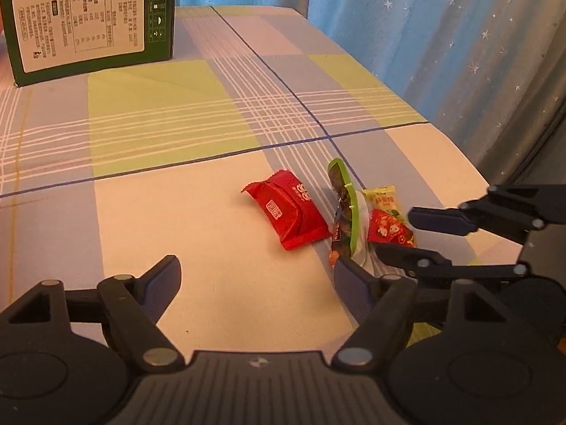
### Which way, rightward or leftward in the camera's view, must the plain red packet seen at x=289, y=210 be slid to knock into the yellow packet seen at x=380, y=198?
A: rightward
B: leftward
A

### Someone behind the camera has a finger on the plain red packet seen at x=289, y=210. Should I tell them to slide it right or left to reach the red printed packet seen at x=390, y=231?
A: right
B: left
A

